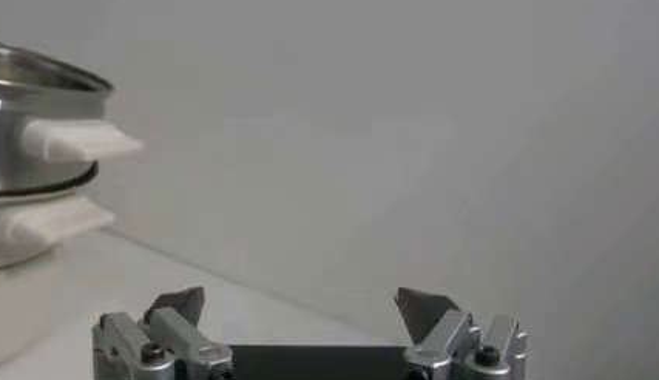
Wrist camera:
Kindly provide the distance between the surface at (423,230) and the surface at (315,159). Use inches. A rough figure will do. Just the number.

6

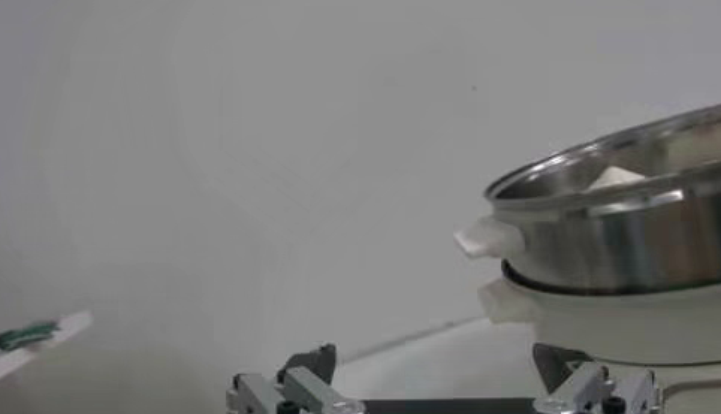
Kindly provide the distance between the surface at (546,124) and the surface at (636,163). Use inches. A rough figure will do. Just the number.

8

